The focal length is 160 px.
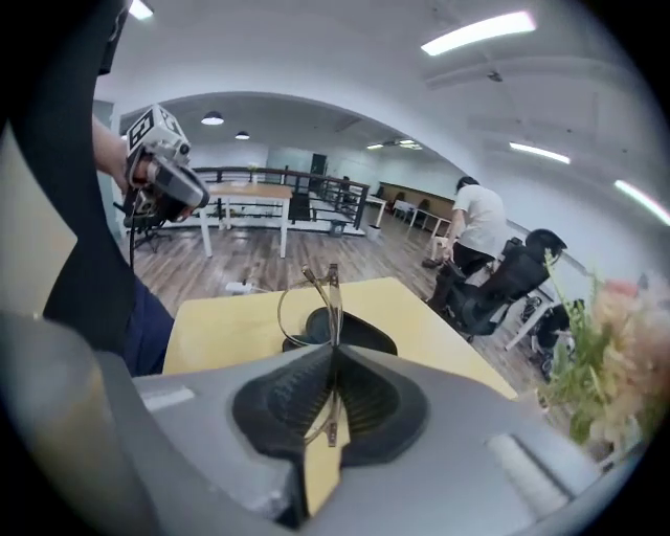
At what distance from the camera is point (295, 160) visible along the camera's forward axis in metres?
4.992

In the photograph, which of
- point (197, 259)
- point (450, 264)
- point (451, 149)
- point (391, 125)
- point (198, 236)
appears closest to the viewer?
point (450, 264)

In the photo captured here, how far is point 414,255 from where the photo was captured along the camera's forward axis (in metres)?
2.991

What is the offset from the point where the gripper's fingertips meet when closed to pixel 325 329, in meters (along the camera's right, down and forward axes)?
(-0.015, 0.066, 0.177)

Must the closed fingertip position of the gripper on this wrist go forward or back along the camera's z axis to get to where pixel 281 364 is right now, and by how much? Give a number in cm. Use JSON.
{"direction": "back", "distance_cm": 3.2}

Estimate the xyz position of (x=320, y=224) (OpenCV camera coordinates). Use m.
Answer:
(-0.324, -0.853, 3.176)

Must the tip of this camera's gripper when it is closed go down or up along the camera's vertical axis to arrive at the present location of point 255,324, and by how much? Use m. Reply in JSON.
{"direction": "down", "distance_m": 0.061}

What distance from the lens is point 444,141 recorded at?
8.680 feet

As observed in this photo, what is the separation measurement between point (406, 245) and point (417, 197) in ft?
10.515

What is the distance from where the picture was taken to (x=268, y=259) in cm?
184.8

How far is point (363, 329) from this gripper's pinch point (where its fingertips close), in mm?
191

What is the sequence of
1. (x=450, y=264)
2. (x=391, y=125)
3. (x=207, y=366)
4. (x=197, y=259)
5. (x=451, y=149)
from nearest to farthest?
(x=207, y=366) → (x=450, y=264) → (x=197, y=259) → (x=391, y=125) → (x=451, y=149)

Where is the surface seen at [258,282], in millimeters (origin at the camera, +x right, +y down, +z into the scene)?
(-780, 161, 1468)

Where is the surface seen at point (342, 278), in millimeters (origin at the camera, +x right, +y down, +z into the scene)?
(72, 152, 1827)

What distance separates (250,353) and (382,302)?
1.116ft

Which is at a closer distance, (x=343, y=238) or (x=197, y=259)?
(x=197, y=259)

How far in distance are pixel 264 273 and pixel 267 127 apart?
5.619 meters

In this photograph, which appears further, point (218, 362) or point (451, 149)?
point (451, 149)

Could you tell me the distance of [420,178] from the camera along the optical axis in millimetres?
5014

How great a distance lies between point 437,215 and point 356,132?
4.312 m

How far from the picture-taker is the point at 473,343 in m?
1.200

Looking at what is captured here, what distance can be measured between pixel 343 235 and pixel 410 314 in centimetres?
281.6

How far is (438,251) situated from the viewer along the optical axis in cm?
265.9

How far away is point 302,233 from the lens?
2.747 metres

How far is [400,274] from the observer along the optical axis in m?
2.206

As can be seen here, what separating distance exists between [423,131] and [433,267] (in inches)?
112.00

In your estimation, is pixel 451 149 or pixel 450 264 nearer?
pixel 450 264
